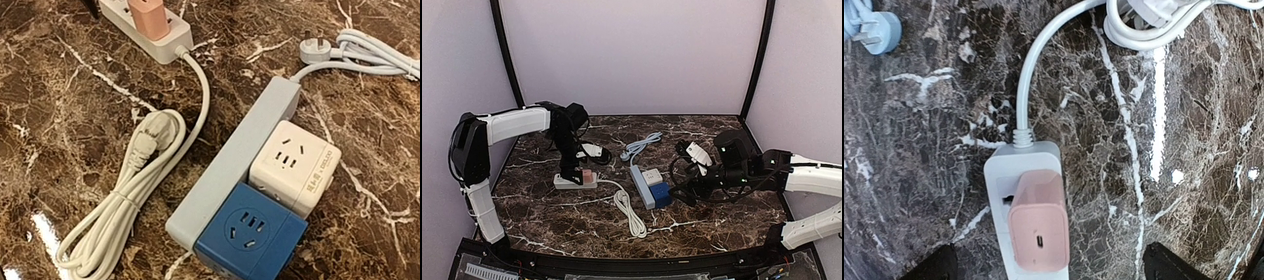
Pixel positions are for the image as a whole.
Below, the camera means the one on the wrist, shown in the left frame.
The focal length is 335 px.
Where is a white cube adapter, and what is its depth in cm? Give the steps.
Position in the image: (294, 165)
Edge pixels: (263, 146), (328, 187)
Size in pixels = sqrt((328 - 263)^2 + (187 - 146)^2) = 77 px
Real size: about 5.8 cm
Depth = focal length * real size / size in pixels = 335 * 5.8 / 77 = 25.2 cm
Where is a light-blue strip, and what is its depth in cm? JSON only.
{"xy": [236, 155], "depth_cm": 25.8}
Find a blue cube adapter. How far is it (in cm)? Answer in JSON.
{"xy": [251, 233], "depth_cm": 22.1}
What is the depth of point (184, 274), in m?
0.270
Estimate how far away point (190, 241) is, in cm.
23.3
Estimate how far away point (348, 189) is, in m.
0.290
